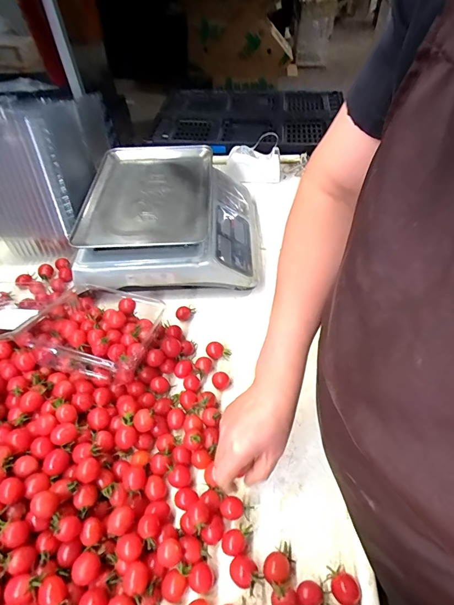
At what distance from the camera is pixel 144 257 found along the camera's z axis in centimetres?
64.3

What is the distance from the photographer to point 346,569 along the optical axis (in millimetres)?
417

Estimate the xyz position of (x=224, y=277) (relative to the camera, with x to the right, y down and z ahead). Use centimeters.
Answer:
(-0.4, -4.5, 65.8)

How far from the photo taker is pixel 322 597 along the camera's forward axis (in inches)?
15.66

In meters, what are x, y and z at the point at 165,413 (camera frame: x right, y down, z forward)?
(-0.090, 0.163, 0.542)

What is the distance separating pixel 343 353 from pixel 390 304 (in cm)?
6.3

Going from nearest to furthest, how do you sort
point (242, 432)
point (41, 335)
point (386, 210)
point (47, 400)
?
point (386, 210), point (242, 432), point (47, 400), point (41, 335)

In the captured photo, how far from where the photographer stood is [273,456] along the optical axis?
0.40 m

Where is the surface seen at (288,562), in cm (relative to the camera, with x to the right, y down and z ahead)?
(7.0, 29.5, 41.8)

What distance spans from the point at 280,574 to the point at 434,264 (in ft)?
1.26

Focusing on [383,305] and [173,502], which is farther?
[173,502]

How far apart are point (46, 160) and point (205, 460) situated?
1.803 ft

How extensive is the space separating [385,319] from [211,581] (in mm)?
368

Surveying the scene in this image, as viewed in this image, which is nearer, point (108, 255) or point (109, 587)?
point (109, 587)

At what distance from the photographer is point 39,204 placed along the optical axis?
91.0 cm

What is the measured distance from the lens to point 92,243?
0.61 metres

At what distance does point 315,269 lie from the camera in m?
0.40

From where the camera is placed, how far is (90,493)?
44.9 cm

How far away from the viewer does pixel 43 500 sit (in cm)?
41.5

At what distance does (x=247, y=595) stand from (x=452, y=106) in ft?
1.59

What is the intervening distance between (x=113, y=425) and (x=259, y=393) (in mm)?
233

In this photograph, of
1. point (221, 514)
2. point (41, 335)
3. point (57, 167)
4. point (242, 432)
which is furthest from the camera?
point (57, 167)

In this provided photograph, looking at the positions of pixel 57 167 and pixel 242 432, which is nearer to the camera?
pixel 242 432
